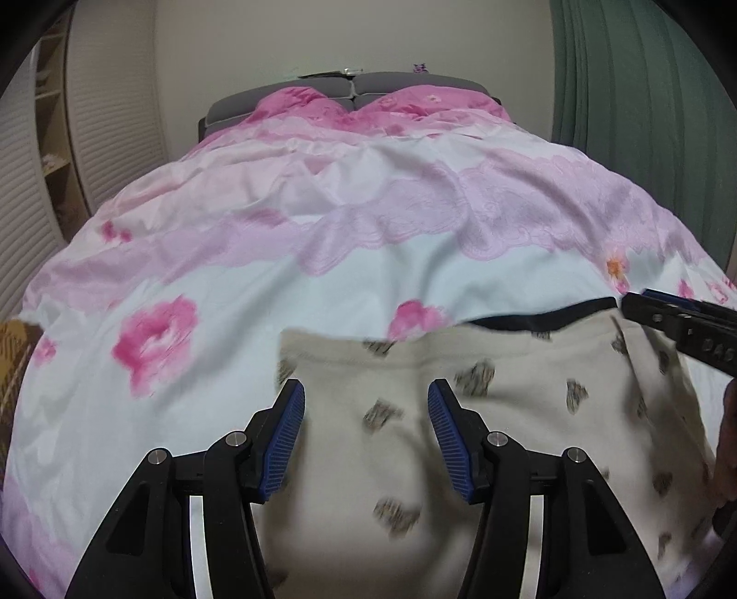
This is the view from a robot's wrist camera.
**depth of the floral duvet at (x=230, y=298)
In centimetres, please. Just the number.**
17.7

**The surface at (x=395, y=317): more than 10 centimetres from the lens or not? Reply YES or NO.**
YES

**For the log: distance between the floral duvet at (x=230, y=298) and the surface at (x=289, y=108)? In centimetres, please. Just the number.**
108.2

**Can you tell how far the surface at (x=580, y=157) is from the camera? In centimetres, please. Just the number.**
23.6

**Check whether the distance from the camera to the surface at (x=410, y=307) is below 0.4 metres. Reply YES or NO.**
YES

